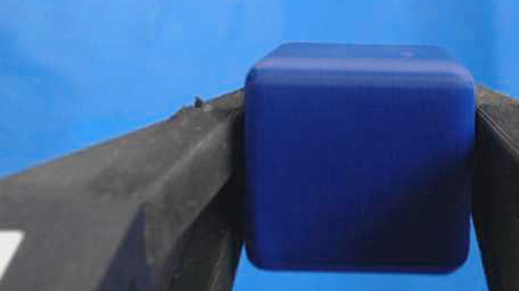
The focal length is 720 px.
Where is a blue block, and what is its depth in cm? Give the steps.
Position in the image: (359, 157)
Endpoints: (244, 156), (472, 159)
Apparent size = sqrt((472 - 244)**2 + (159 - 156)**2) = 228 px
Real size ~ 4.2 cm
Depth = focal length * real size / apparent size = 720 * 4.2 / 228 = 13.3 cm
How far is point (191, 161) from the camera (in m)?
0.114
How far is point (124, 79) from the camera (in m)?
0.497
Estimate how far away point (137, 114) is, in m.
0.477
